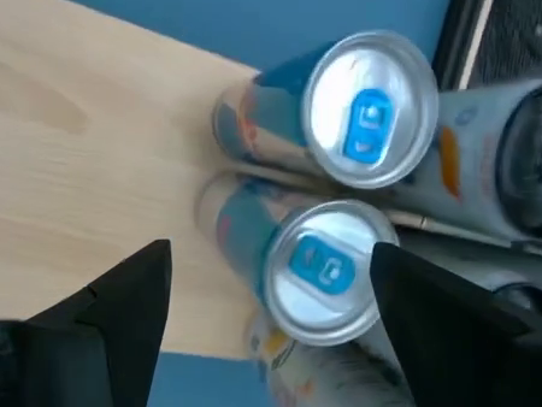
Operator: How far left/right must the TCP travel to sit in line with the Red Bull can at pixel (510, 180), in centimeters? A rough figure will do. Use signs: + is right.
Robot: 8
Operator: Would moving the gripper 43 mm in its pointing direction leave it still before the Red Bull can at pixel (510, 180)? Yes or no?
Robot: No
